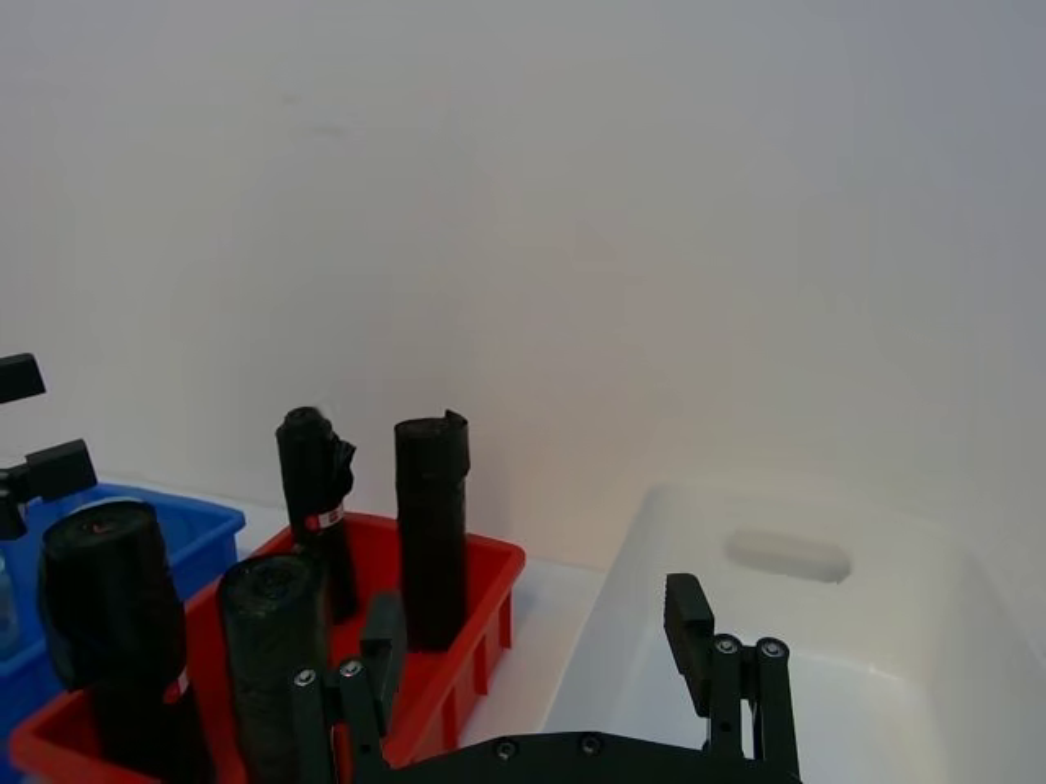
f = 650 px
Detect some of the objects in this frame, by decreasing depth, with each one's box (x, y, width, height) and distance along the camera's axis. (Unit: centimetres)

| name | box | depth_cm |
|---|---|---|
| blue plastic bin | [0, 485, 245, 299] | 49.2 |
| black cylindrical roll | [276, 408, 82, 214] | 42.5 |
| white plastic bin | [546, 483, 500, 301] | 41.0 |
| black cylindrical roll | [396, 412, 75, 238] | 39.7 |
| red plastic bin | [11, 514, 514, 270] | 32.4 |
| black cylindrical roll | [38, 500, 176, 282] | 28.0 |
| black cylindrical roll | [217, 552, 112, 232] | 23.1 |

